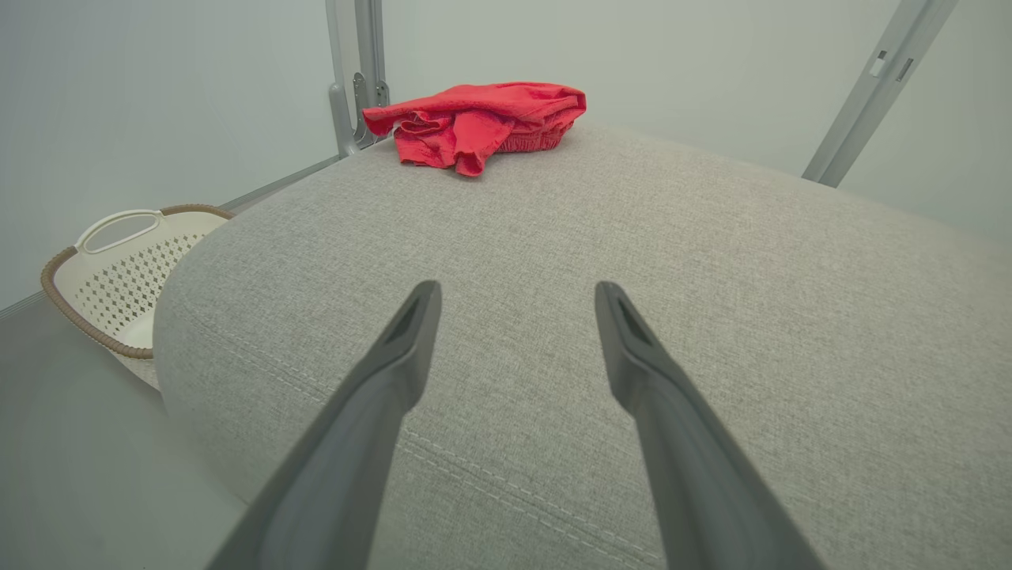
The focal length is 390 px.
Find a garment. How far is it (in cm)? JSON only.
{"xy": [465, 123], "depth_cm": 35.3}
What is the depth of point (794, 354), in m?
0.222
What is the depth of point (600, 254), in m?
0.273
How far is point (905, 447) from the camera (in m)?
0.185
